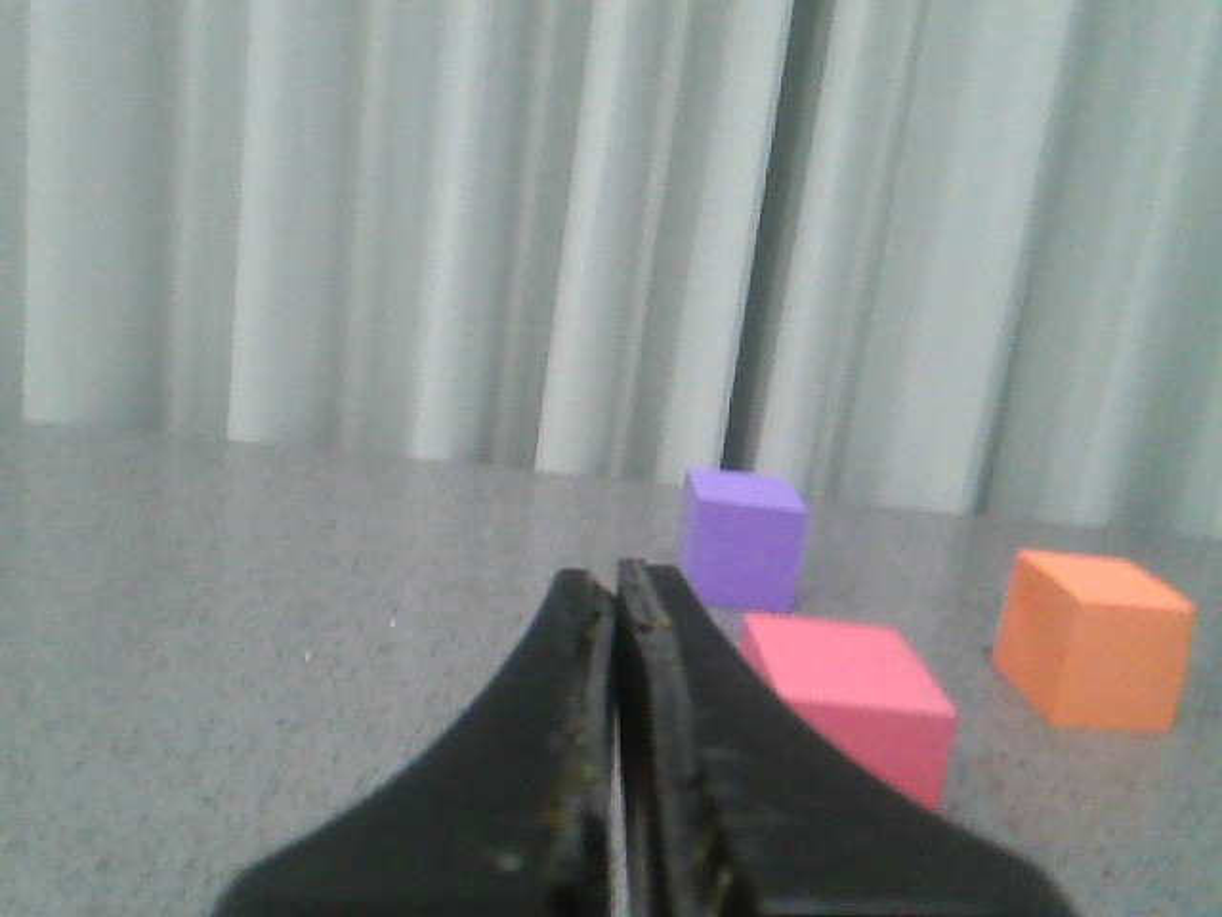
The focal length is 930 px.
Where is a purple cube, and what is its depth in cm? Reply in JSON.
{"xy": [743, 541], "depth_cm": 50.8}
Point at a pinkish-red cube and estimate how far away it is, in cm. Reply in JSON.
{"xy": [854, 702], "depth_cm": 30.3}
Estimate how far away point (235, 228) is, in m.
0.70
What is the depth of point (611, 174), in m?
0.68
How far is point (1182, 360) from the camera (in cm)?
78.9
